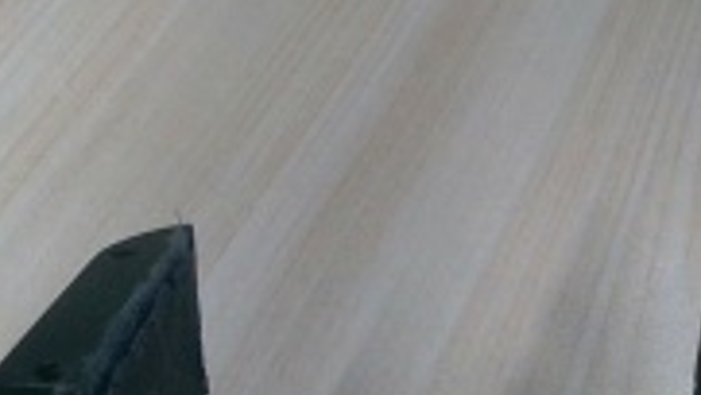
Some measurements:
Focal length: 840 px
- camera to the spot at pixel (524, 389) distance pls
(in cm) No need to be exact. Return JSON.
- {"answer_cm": 13}
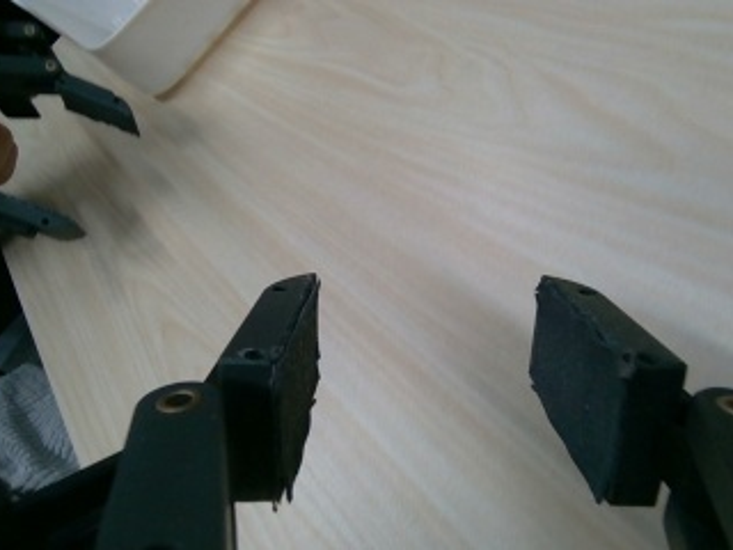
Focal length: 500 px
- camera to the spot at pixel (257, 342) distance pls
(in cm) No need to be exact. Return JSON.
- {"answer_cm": 8}
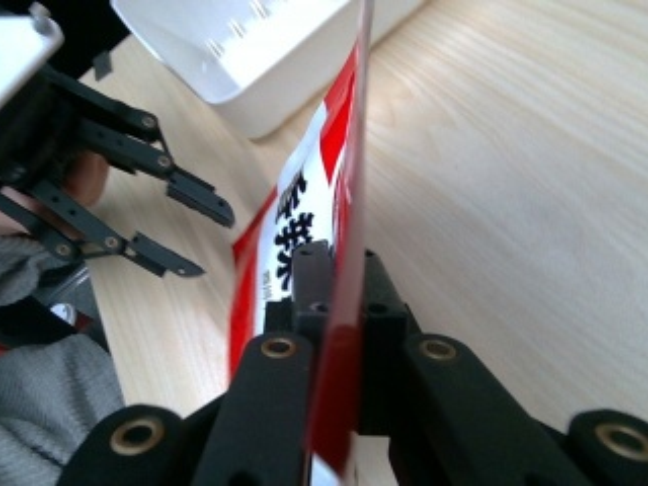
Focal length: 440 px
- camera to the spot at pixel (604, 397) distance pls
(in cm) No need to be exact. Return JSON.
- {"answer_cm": 18}
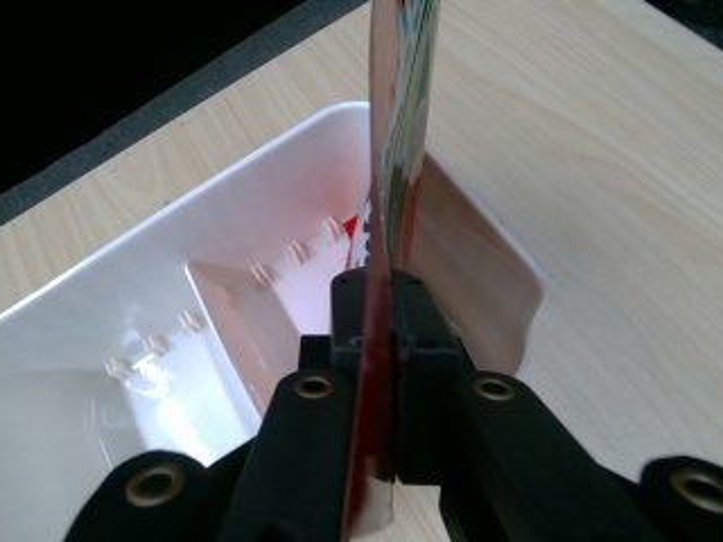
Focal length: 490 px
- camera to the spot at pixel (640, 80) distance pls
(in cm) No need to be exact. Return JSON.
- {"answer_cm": 32}
